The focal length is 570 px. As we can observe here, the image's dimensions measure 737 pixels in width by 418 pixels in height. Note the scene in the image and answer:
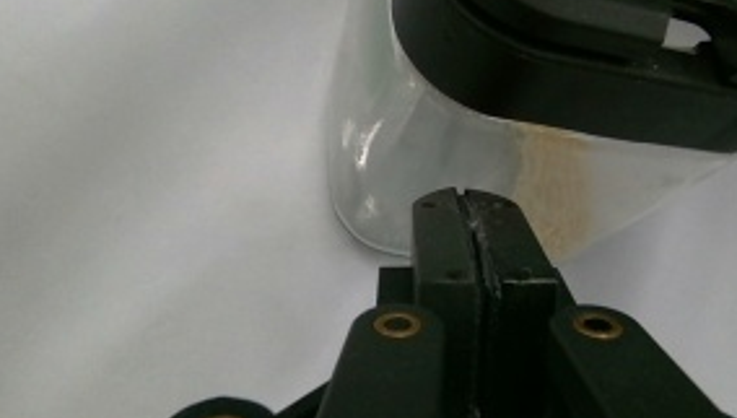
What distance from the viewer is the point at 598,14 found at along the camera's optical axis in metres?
0.074

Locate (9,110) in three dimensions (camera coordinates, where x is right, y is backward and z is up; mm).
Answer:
(-85, -139, 23)

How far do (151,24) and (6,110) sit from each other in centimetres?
4.2

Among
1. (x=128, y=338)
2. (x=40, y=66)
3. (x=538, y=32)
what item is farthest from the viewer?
(x=40, y=66)

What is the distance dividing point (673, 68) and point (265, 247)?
0.096 metres

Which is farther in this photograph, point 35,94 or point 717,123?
point 35,94

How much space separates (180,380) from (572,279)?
0.345ft

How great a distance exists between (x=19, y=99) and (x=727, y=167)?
0.214m

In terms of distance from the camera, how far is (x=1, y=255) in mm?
126

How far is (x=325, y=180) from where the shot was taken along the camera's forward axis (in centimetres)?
15.0

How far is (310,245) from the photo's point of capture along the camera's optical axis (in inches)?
5.59

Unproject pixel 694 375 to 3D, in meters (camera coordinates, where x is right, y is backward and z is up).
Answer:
(0.093, -0.152, -0.047)

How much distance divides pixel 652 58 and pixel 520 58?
0.063 ft

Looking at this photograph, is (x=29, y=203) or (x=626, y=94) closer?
(x=626, y=94)

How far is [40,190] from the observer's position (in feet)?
0.437

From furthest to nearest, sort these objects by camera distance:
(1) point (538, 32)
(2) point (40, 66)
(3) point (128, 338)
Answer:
(2) point (40, 66) > (3) point (128, 338) > (1) point (538, 32)

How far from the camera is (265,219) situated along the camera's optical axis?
142 mm

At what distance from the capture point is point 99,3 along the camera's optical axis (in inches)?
6.19

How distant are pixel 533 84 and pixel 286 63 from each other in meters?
0.096

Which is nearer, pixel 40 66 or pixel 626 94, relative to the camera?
pixel 626 94

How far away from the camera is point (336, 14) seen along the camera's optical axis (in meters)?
0.175

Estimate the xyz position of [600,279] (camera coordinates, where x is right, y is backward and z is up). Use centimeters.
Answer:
(6.7, -15.8, -2.0)

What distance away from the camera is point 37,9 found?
15.3 centimetres
